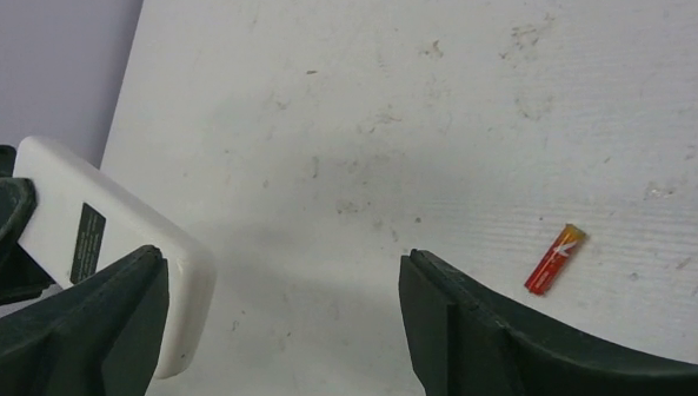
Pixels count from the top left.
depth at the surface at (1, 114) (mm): 616
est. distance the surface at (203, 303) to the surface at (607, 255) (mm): 217
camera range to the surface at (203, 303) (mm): 177
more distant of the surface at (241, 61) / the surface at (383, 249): surface at (241, 61)
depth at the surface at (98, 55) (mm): 707
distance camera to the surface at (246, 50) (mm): 538
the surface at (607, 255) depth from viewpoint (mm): 285
